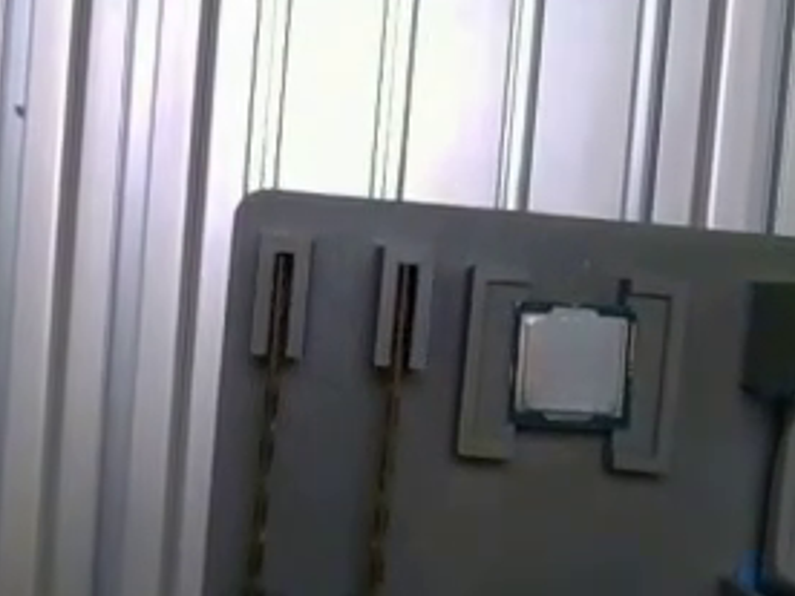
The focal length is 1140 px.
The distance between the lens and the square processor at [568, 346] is 337 millimeters.
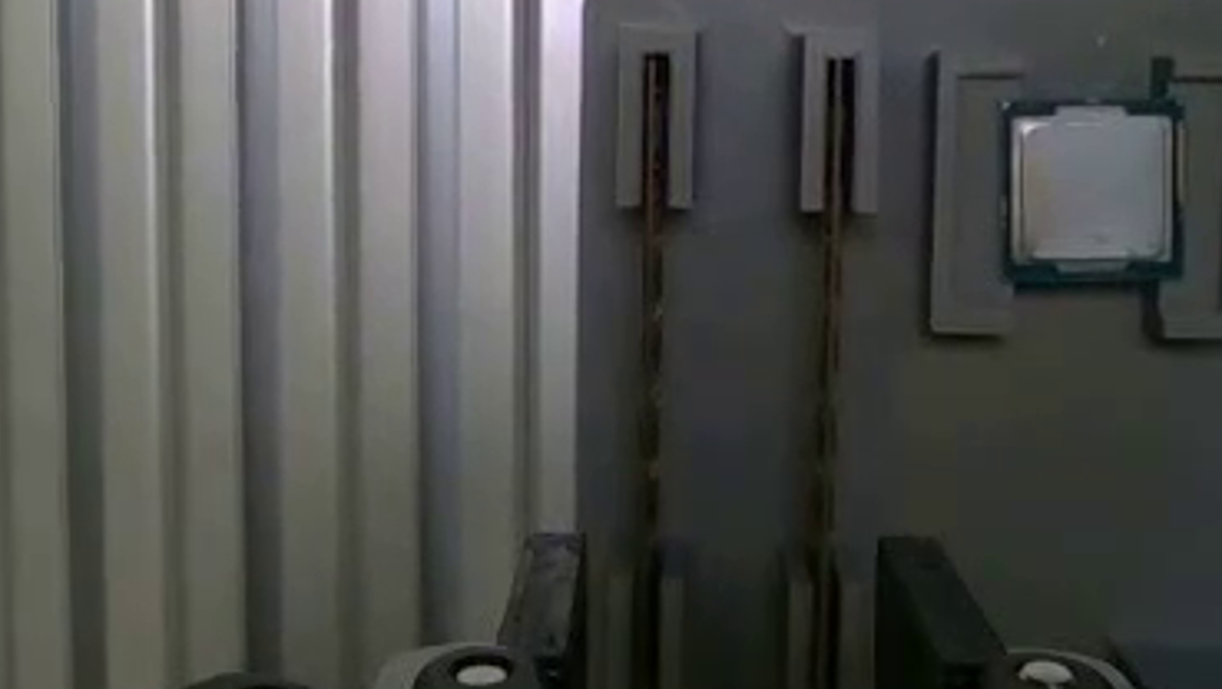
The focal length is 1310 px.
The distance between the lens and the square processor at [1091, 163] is 261 millimeters.
